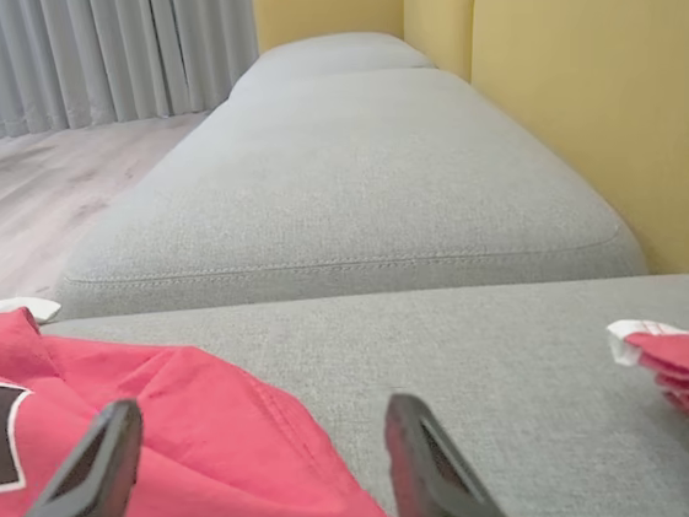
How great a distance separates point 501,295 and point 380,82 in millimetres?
946

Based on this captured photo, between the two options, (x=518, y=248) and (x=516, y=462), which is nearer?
(x=516, y=462)

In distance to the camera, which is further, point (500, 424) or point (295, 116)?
point (295, 116)

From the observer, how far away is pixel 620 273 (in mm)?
556

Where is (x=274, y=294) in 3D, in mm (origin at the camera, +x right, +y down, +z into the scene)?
(-62, 32, 541)

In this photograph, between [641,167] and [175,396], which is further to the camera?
[641,167]

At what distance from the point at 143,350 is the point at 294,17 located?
2.65m

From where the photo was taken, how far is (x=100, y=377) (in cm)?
26.6

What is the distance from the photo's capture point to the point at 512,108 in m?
1.14

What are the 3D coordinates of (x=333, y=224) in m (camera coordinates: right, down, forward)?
(-0.011, -0.030, 0.576)

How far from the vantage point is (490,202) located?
0.59 metres

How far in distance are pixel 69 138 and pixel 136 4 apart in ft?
2.61

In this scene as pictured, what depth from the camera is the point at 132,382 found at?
0.796ft

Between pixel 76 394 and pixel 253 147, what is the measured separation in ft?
1.91

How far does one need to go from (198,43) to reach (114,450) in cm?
367.2

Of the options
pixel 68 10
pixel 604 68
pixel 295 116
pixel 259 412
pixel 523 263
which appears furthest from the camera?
pixel 68 10

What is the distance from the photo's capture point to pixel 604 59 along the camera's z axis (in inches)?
30.39

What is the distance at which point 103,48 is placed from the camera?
3456mm

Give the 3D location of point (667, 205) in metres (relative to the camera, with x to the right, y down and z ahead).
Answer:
(0.295, -0.044, 0.619)

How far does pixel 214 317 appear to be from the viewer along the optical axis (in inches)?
14.41

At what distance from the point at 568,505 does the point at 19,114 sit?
4.02 meters

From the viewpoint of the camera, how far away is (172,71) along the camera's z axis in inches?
138.88

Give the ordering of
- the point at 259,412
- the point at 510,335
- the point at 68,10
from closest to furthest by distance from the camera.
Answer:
the point at 259,412, the point at 510,335, the point at 68,10
